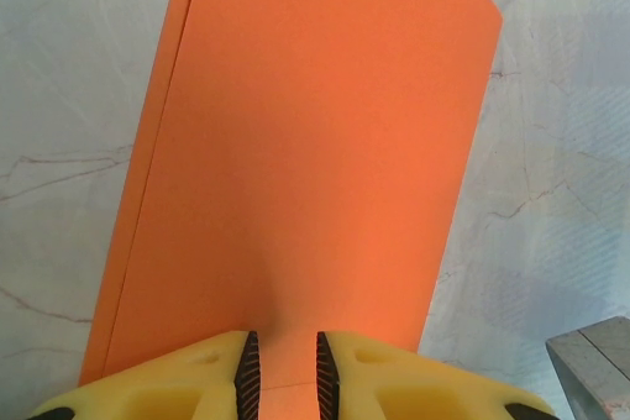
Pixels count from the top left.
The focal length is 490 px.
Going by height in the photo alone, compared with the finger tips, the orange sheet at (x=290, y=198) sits higher.
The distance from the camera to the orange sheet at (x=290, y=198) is 95mm.
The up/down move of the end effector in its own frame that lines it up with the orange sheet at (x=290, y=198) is 26mm up.
